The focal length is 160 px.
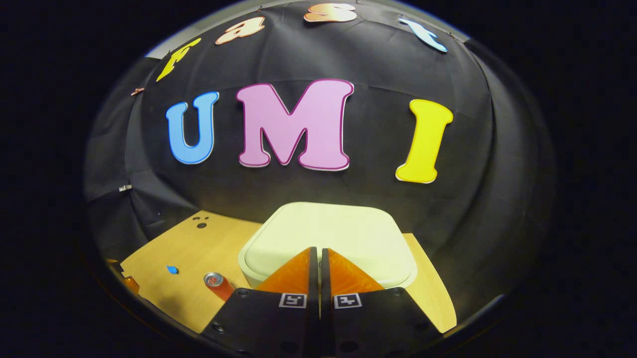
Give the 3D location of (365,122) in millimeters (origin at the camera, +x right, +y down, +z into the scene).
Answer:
(126, -187, 386)

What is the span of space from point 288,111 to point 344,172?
0.839 feet

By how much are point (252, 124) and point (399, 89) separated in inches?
17.34

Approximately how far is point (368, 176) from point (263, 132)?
344 mm

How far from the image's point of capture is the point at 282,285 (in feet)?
0.273

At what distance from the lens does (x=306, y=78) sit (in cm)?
34.6

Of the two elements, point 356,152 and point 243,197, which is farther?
point 243,197

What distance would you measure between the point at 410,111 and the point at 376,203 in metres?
0.347

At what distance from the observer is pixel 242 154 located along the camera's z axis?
0.472 meters

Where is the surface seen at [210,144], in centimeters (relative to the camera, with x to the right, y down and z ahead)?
(-38.1, -15.8, 45.9)

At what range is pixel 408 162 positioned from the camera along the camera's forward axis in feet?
1.375

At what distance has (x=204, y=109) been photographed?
0.391 m

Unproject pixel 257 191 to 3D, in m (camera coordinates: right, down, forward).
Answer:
(-0.220, 0.031, 0.548)

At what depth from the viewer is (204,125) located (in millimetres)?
420

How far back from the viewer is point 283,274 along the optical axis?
99 mm

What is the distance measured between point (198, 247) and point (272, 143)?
0.542 m

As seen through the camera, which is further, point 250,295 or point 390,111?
point 390,111

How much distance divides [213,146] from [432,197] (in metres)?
0.805

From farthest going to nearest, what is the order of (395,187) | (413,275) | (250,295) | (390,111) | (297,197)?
(297,197), (395,187), (390,111), (413,275), (250,295)

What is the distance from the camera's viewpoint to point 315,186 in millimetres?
499

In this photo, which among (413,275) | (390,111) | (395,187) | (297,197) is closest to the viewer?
(413,275)

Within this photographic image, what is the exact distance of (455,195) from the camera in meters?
0.443
